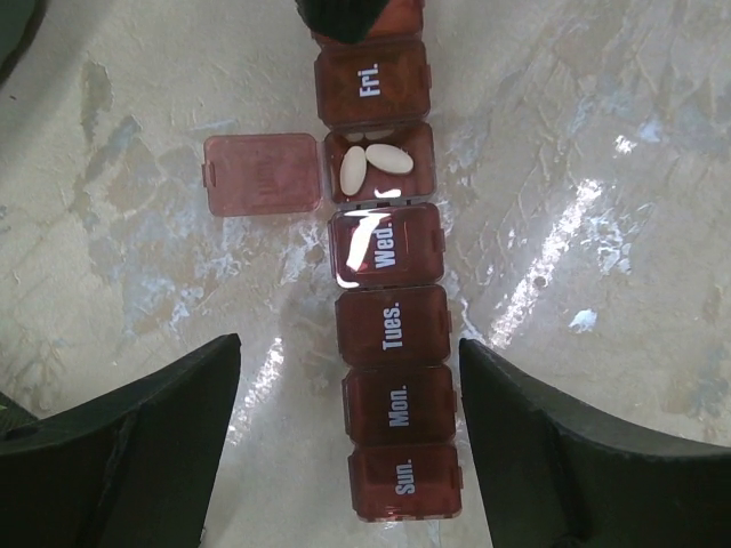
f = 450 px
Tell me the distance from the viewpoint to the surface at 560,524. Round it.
roughly 7 centimeters
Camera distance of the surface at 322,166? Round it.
roughly 16 centimeters
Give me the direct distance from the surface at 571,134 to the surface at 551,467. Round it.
roughly 14 centimeters
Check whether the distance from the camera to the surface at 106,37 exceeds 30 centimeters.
no
